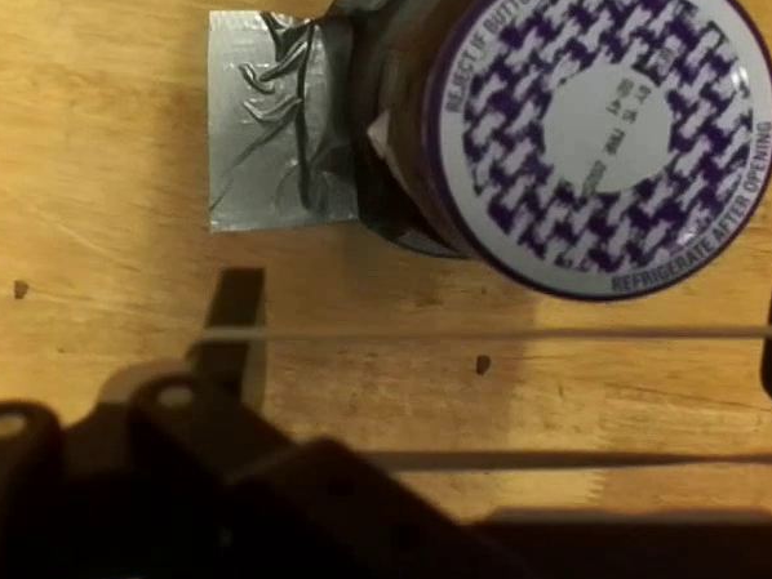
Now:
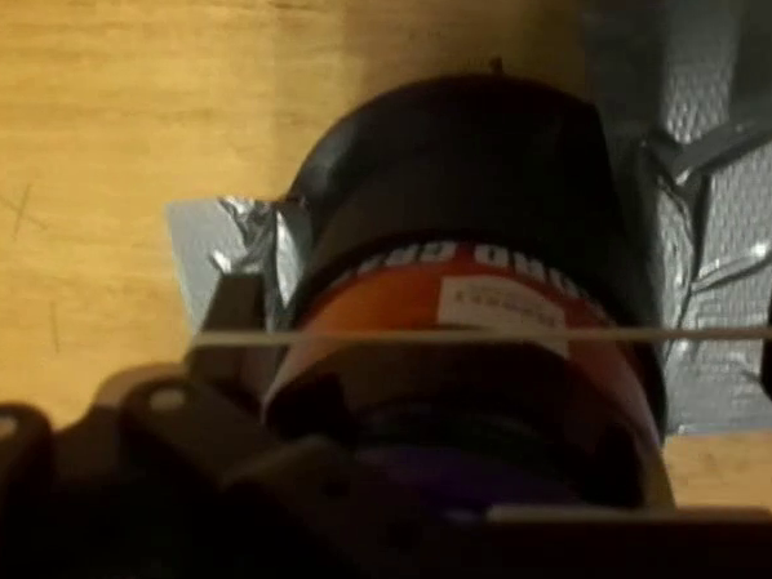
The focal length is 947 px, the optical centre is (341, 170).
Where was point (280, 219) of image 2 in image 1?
[317, 37]
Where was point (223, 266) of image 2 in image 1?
[253, 77]
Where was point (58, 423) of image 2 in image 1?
[47, 230]
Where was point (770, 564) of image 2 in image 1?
on the gripper
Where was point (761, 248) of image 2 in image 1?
hidden
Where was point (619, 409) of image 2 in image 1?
moved
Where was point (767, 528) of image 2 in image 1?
on the gripper
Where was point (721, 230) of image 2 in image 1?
hidden
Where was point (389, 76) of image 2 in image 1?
out of view
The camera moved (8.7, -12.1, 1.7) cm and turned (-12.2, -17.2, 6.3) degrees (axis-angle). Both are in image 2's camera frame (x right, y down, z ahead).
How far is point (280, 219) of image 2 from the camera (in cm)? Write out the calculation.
In image 1: (317, 37)
Lens distortion: small
Corrected for the turn = (317, 37) rotated by (12.2, 17.2, -6.3) degrees = (587, -202)
Shift in y = -202 - 219 = -421 px
Pixels from centre = -202 - 170 = -372 px
Depth = (focal length * move down - pixels from centre * move ahead) / shift = (947 * (-12.1) - (-372) * 1.7) / (-421) = (-11458.7 - (-632.4)) / (-421) = -10826.3 / (-421) = 25.7 cm
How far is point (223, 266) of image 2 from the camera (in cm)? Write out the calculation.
In image 1: (253, 77)
Lens distortion: small
Corrected for the turn = (253, 77) rotated by (12.2, 17.2, -6.3) degrees = (521, -144)
Shift in y = -144 - 266 = -410 px
Pixels from centre = -144 - 170 = -314 px
Depth = (focal length * move down - pixels from centre * move ahead) / shift = (947 * (-12.1) - (-314) * 1.7) / (-410) = (-11458.7 - (-533.8)) / (-410) = -10924.9 / (-410) = 26.6 cm
